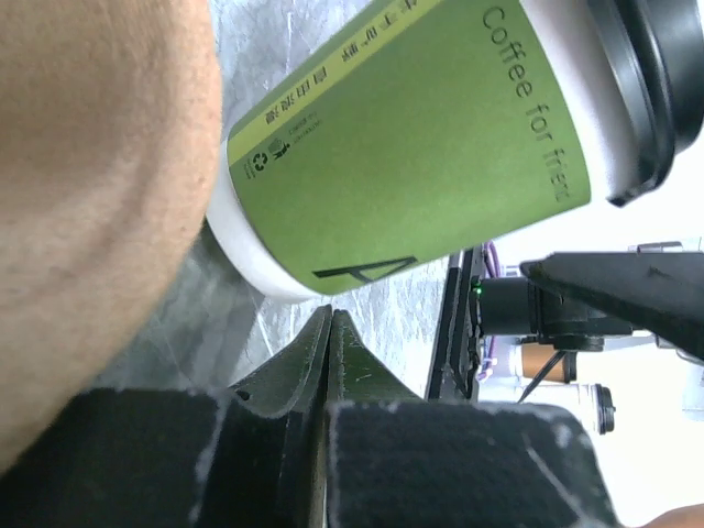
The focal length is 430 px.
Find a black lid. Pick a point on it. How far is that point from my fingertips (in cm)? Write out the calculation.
Where the fingertips would meet: pixel (333, 318), depth ≈ 14.9 cm
Black lid: pixel (605, 402), depth ≈ 73.4 cm
Forward = object depth − fingertip depth = 73.4 − 14.9 = 58.5 cm
Right of the fingertips ≈ 44.5 cm
Down from the fingertips ≈ 21.5 cm
Straight-line distance = √(forward² + right² + down²) = √(58.5² + 44.5² + 21.5²) = 76.6 cm
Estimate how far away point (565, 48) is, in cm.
8.4
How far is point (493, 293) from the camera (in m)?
0.446
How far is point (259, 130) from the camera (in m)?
0.115
